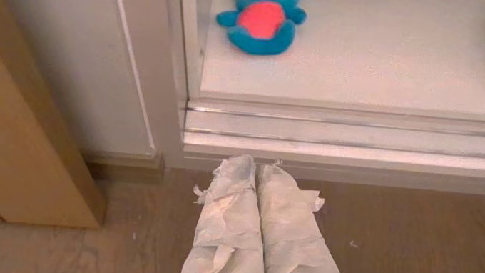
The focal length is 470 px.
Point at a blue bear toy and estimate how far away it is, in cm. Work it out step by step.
Pixel: (265, 17)
Edge pixels: (236, 5), (305, 18)
Span in the image = sqrt((305 - 236)**2 + (18 - 5)**2) = 70 px
Physical span ~ 11.8 cm
Depth = focal length * physical span / span in the image = 470 * 11.8 / 70 = 79.2 cm
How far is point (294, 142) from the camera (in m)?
0.73
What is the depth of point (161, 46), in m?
0.53
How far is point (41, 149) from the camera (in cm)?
50.9
